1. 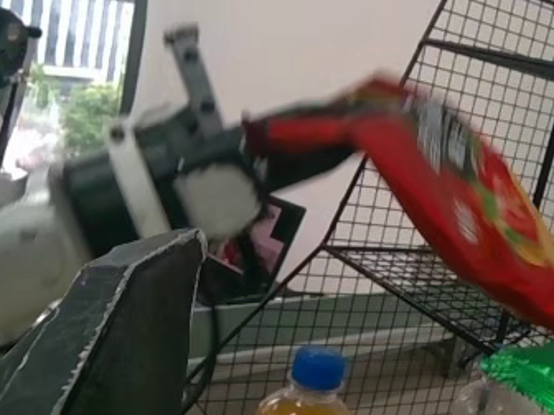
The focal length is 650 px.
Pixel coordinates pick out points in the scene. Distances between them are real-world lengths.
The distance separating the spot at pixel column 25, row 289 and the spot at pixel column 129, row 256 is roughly 194 mm.
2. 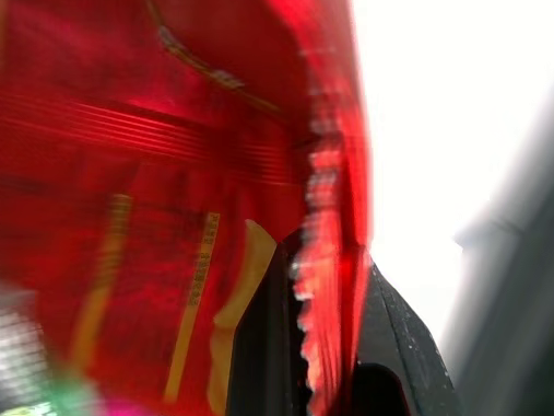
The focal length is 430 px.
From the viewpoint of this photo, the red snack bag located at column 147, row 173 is 124 mm away.
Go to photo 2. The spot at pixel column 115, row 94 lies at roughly 117 mm from the camera.
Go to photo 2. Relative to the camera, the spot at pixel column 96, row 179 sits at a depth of 124 mm.
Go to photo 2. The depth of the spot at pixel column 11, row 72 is 117 mm.
